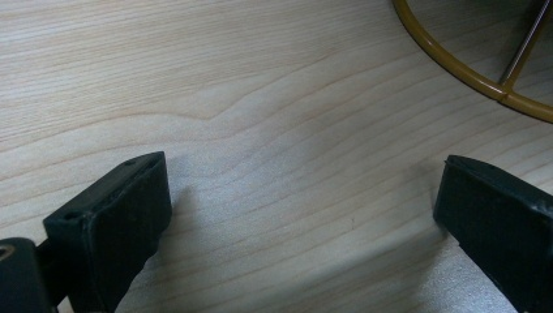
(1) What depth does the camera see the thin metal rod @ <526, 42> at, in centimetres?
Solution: roughly 13.9 cm
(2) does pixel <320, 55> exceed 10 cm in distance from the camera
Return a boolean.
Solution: true
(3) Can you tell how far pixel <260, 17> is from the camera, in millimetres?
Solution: roughly 170 mm
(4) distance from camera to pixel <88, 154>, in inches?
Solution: roughly 4.8 in
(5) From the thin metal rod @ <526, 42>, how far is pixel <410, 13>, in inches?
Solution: roughly 2.2 in
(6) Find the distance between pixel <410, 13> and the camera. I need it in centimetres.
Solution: roughly 15.7 cm
